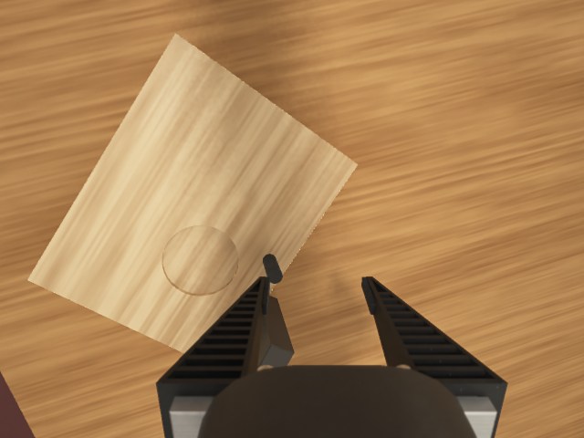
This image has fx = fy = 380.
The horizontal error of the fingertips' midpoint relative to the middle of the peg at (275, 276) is 22 mm.
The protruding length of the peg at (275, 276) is 29 mm.
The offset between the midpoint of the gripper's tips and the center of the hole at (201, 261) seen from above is 59 mm.
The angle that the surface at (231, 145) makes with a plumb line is 90°.
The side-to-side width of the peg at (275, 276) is 9 mm.
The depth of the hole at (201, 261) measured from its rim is 4 mm.
